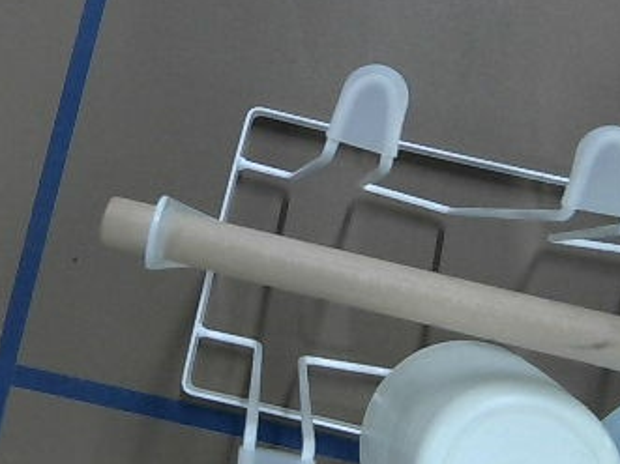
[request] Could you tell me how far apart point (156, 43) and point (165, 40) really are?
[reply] 0.2 inches.
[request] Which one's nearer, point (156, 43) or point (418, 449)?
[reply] Point (418, 449).
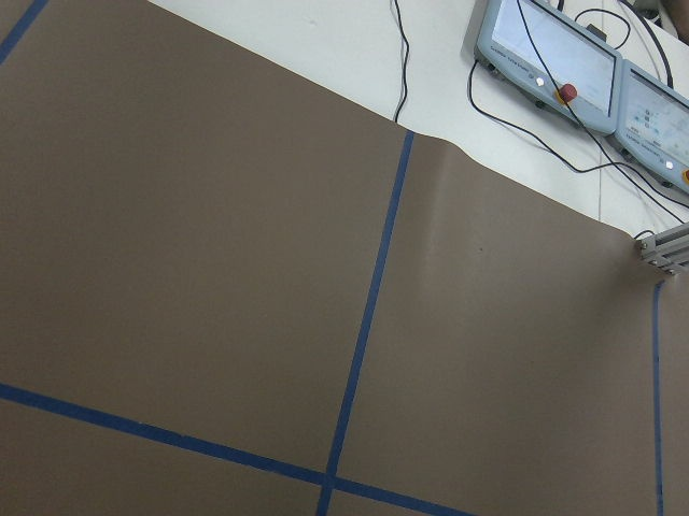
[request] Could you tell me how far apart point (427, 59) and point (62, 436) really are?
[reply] 28.3 inches.
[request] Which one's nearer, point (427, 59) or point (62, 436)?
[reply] Point (62, 436).
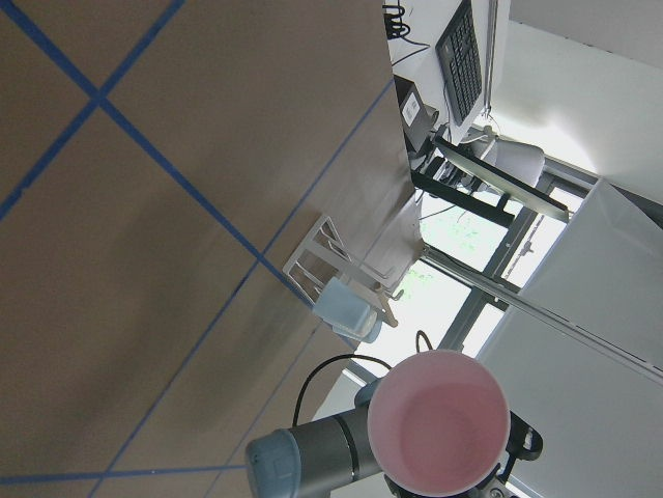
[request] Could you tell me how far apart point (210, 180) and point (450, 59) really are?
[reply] 35.0 inches.
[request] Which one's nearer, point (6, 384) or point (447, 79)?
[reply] Point (6, 384).
